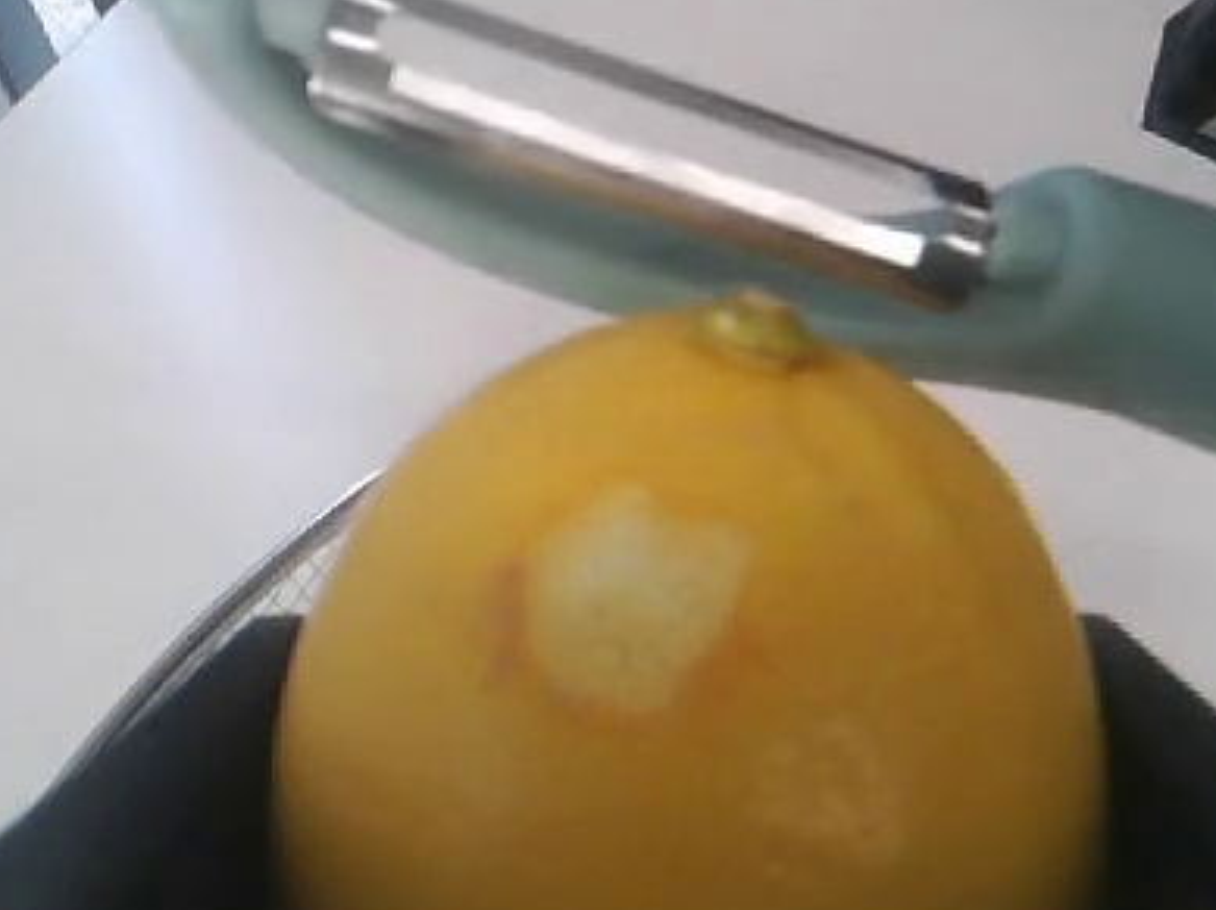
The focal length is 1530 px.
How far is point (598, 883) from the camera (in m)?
0.081
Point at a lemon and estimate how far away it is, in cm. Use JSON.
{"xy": [689, 708], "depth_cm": 8.2}
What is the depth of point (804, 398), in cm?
9.6
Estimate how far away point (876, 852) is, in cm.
8.2
